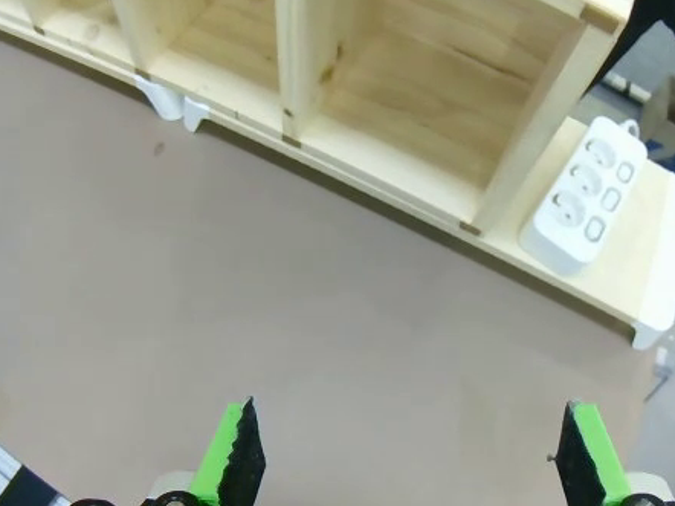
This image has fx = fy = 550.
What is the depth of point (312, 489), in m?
0.47
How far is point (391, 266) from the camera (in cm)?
55.4
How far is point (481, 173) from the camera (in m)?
0.53
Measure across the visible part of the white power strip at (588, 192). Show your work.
Real size ≈ 7.0 cm
Edges: (560, 174), (619, 213)
Size in the image = sqrt((619 - 560)^2 + (213 - 174)^2) = 71 px
